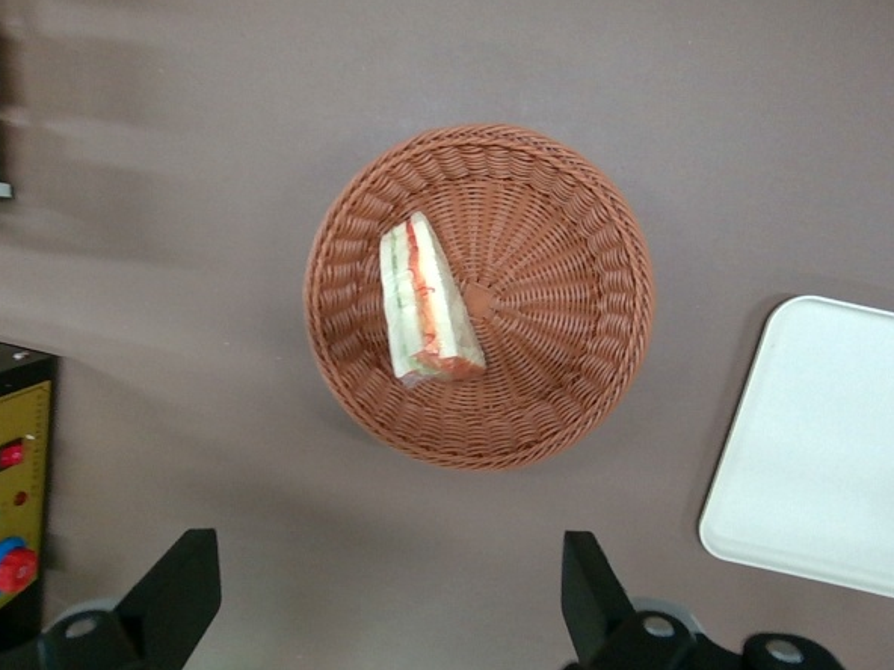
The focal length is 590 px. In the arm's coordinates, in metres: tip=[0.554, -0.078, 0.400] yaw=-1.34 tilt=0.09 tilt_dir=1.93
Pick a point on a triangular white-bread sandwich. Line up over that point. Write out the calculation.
Triangular white-bread sandwich: pixel (432, 343)
Where the gripper would land: (451, 358)
Error right in the image ≈ -0.014 m
Error up in the image ≈ 0.010 m
Image right, in the arm's axes = (cos(yaw), sin(yaw)) = (cos(-1.34), sin(-1.34)) = (0.229, -0.973)
Image up, in the arm's axes = (-sin(yaw), cos(yaw)) = (0.973, 0.229)
Move = error right × image right + error up × image up = -0.014 × (0.229, -0.973) + 0.010 × (0.973, 0.229) = (0.007, 0.016) m
New position = tip + move = (0.554, -0.078) + (0.007, 0.016) = (0.561, -0.062) m
Length of the move = √(0.007² + 0.016²) = 0.017 m
Lined up already (within 0.02 m)? 0.017 < 0.02, so yes
